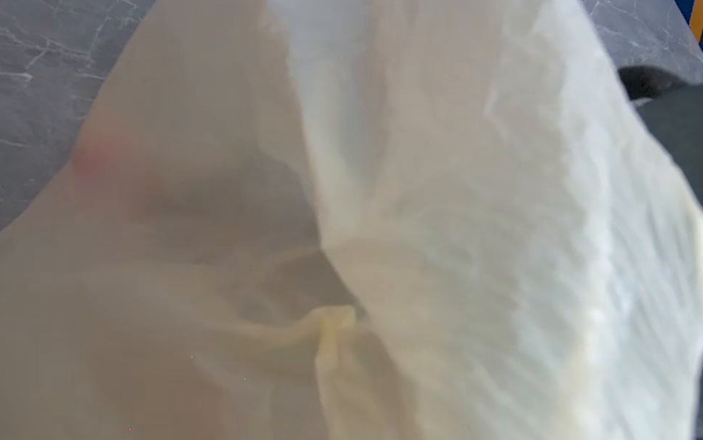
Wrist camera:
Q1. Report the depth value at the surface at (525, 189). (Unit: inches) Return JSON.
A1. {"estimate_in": 1.9}

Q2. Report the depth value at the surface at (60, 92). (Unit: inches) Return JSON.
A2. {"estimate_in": 11.2}

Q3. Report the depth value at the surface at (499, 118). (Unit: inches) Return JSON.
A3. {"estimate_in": 2.1}

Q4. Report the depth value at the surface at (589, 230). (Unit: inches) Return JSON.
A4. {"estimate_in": 1.8}

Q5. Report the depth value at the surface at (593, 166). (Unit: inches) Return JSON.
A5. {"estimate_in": 1.9}

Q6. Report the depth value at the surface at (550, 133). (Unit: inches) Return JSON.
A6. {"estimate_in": 2.0}

